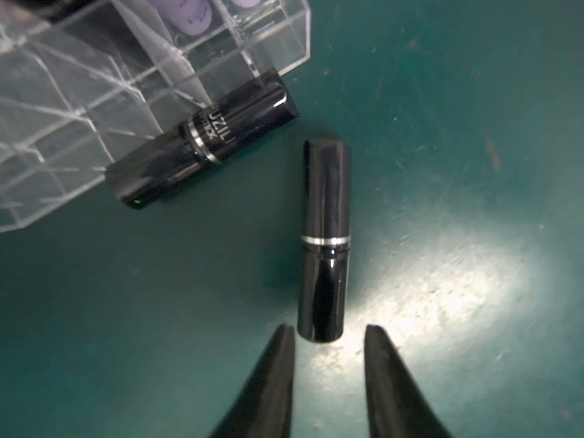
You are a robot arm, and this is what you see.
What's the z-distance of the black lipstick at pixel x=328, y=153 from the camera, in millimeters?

104 millimeters, roughly.

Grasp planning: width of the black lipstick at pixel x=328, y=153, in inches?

0.7 inches or so.

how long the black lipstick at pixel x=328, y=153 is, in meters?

0.075 meters or so.

